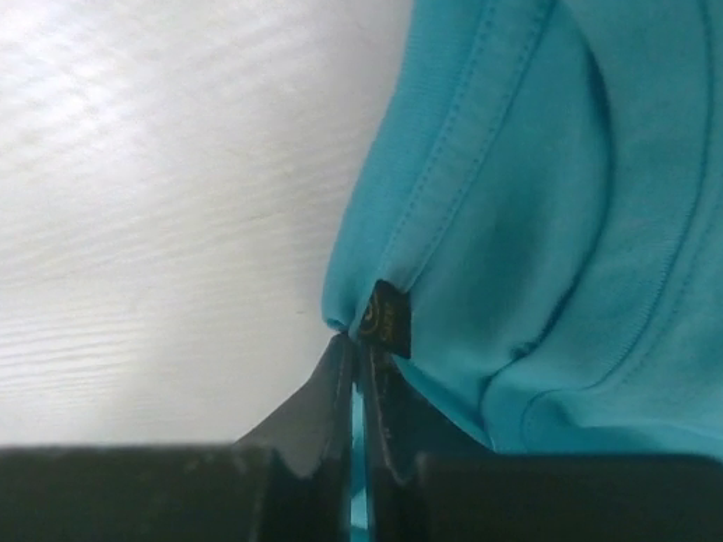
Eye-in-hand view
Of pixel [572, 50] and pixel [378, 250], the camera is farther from pixel [378, 250].
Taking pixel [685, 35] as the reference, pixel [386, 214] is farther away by 3 cm.
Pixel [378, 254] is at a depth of 13 cm.
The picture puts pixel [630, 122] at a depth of 10 cm.
